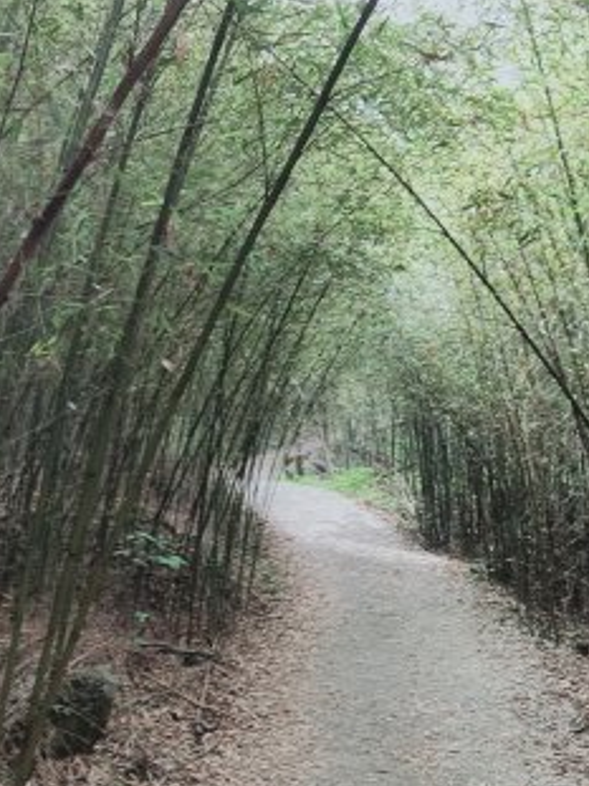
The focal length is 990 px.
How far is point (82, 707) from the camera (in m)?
3.742
